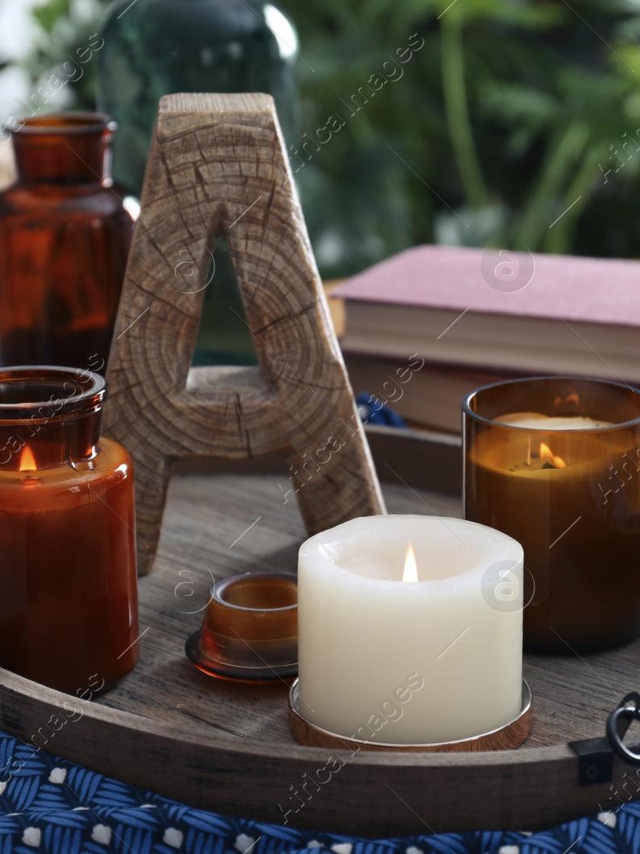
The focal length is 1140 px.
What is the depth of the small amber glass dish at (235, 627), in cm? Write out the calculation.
Endpoints: (185, 644), (297, 644)
True span ≈ 5.6 cm
Span in the image = 297 - 185 = 112 px
Depth = focal length · true span / span in the image = 1140 · 5.6 / 112 = 57.0 cm
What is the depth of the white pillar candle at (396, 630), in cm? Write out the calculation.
Endpoints: (410, 514), (410, 746)
True span ≈ 9.7 cm
Span in the image = 746 - 514 = 232 px
Depth = focal length · true span / span in the image = 1140 · 9.7 / 232 = 47.7 cm
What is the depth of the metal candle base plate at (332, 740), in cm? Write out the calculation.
Endpoints: (290, 715), (531, 715)
True span ≈ 10.5 cm
Span in the image = 531 - 290 = 241 px
Depth = focal length · true span / span in the image = 1140 · 10.5 / 241 = 49.7 cm
